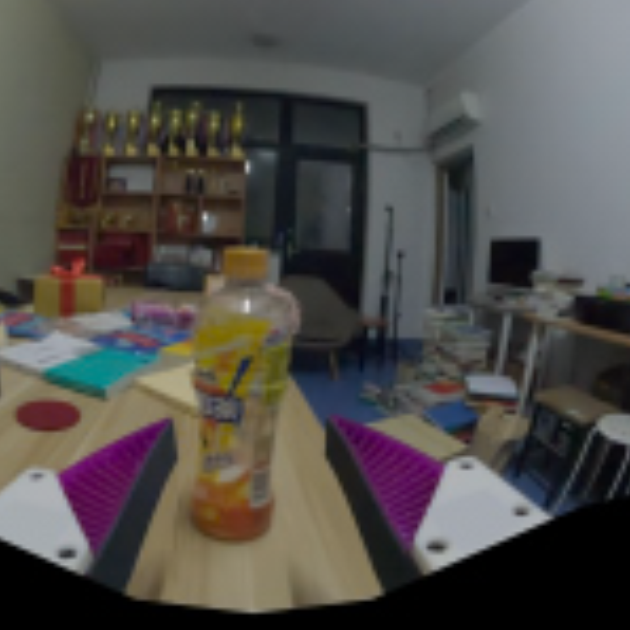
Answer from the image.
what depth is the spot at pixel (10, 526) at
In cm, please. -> About 6.0 centimetres from the camera.
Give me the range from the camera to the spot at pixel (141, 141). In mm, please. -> It's 2919 millimetres away.
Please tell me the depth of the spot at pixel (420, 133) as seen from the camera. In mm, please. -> Somewhere near 3847 millimetres.
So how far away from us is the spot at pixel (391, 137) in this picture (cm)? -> It's about 377.1 centimetres away.
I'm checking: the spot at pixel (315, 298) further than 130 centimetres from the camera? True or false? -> True
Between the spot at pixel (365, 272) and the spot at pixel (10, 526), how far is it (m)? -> Looks like 4.025 metres.
